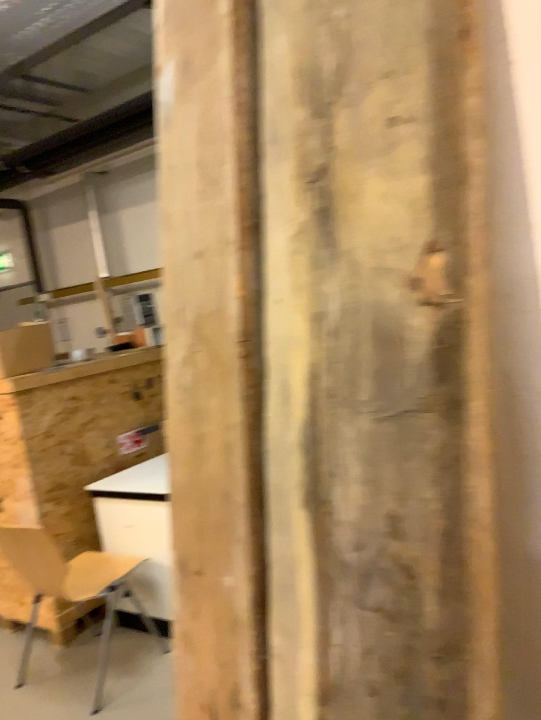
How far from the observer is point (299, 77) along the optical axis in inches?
27.4

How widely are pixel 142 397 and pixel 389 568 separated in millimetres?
3394

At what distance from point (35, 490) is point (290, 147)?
2.88 m

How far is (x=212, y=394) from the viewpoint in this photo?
871 millimetres

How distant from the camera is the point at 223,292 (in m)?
0.84

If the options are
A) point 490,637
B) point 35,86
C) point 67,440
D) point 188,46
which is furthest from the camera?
point 35,86

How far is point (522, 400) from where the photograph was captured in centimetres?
64

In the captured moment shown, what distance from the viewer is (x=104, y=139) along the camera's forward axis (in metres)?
4.00

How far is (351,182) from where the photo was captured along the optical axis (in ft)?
2.11

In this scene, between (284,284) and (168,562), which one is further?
(168,562)

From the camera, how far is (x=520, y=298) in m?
0.61

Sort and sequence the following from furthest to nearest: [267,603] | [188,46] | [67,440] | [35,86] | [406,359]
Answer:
[35,86] > [67,440] > [188,46] > [267,603] > [406,359]

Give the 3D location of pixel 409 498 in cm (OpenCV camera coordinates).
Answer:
(14, 14, 62)

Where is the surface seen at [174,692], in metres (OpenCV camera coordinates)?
(-0.15, 0.53, 1.00)

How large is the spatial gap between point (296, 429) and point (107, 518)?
105 inches

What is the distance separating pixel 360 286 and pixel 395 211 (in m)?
0.08

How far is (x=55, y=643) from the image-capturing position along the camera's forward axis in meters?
3.06

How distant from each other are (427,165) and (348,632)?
1.60ft

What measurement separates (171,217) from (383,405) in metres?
0.48

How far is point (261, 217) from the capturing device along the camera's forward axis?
2.49ft

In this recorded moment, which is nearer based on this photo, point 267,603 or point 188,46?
point 267,603

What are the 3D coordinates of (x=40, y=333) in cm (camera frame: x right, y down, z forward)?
(-125, -15, 337)
